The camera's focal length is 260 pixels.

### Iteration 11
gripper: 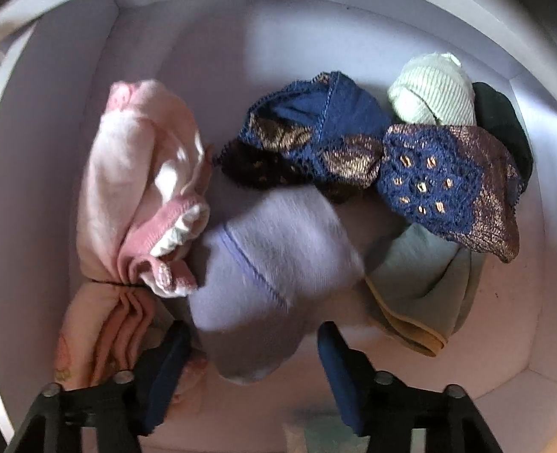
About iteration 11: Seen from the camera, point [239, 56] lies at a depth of 14.3cm.

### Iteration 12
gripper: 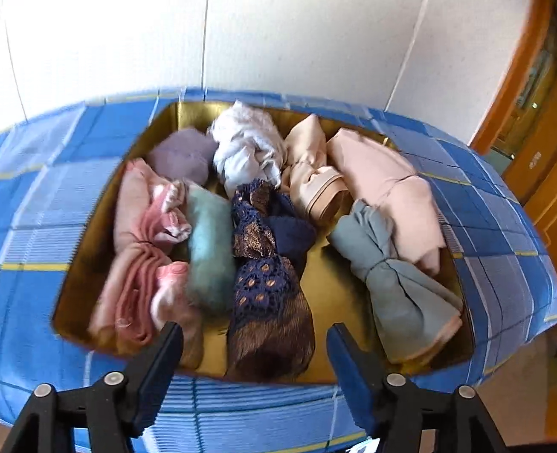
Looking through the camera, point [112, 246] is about 16.9cm away.
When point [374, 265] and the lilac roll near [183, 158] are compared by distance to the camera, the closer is point [374, 265].
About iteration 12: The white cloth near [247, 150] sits 22.7cm from the camera.
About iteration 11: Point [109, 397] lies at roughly 5.4cm from the camera.

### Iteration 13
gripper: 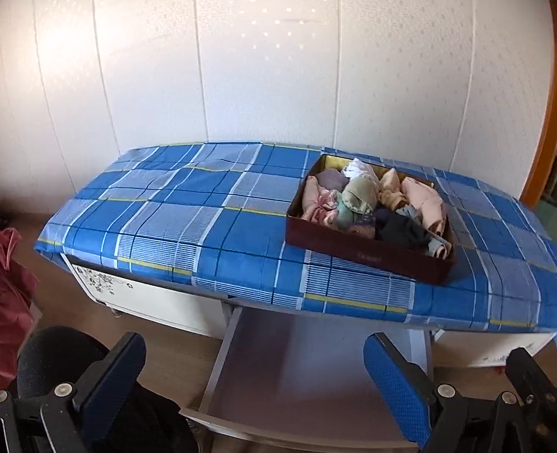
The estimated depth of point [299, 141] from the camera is 75.4cm.
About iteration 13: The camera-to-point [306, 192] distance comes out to 46.9cm.
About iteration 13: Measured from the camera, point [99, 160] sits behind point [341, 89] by 24.5cm.
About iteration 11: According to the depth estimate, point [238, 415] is 14.2cm from the camera.
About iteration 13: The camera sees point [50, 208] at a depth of 111.7cm.
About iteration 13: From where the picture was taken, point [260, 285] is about 38.4cm away.
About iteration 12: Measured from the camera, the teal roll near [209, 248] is 17.4cm away.
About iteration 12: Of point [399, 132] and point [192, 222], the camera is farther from point [399, 132].
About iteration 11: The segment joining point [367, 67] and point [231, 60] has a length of 9.3cm.
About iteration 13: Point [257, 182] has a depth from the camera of 56.9cm.
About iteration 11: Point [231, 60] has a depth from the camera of 14.2cm.
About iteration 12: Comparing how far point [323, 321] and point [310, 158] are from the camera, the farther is point [310, 158].
